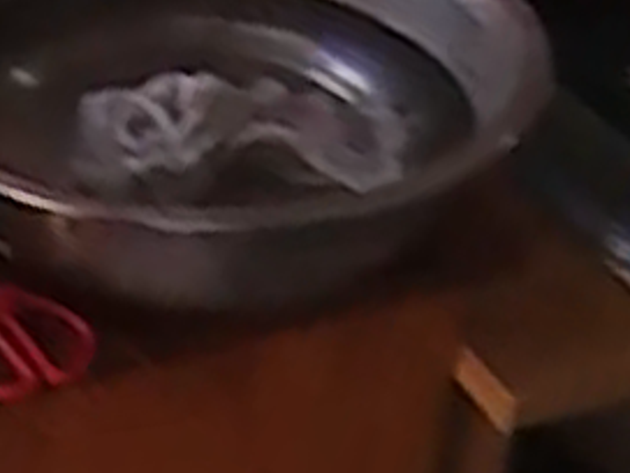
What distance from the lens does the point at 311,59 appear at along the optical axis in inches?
35.07

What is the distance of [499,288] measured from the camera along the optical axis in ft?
2.963

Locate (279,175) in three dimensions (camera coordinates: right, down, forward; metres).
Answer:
(-0.017, -0.029, 0.776)

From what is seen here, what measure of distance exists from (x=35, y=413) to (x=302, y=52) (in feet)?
0.893

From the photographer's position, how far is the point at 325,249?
2.380ft

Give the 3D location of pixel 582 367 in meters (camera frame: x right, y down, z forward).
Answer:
(0.141, 0.070, 0.879)

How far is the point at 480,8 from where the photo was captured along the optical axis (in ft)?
2.875

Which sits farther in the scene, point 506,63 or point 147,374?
point 506,63

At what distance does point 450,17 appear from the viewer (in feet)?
2.947

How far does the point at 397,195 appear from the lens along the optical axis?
2.447 feet

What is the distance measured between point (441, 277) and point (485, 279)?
0.195ft

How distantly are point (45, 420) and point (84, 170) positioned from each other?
127mm

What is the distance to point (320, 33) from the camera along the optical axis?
3.035 feet

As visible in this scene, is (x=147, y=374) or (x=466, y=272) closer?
(x=147, y=374)

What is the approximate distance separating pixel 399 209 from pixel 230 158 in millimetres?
89

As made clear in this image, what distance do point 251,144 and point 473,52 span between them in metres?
0.150

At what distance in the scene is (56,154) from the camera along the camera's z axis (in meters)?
0.803

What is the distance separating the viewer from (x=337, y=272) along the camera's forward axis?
0.752 meters

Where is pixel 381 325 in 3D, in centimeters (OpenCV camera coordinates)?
(3.3, 4.6, 83.3)

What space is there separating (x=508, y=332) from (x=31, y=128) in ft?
0.906
